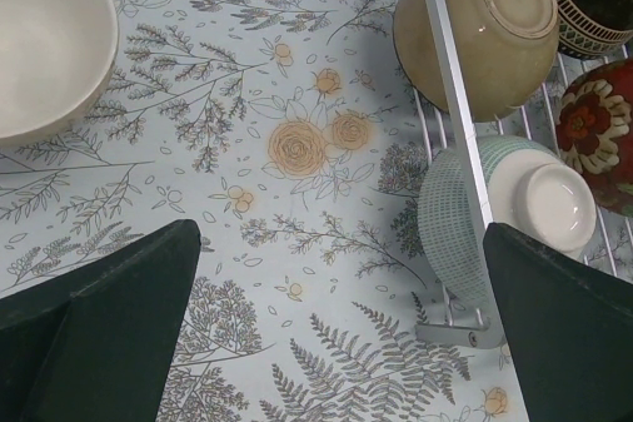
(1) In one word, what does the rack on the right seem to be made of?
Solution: Metal
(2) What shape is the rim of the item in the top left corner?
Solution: Round and curved
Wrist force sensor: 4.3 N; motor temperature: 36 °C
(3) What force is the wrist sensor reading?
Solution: The wrist sensor is reading 4.3 N.
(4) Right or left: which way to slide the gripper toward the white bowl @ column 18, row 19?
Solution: left
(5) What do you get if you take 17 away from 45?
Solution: It's 28
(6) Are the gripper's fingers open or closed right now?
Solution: The gripper is open.
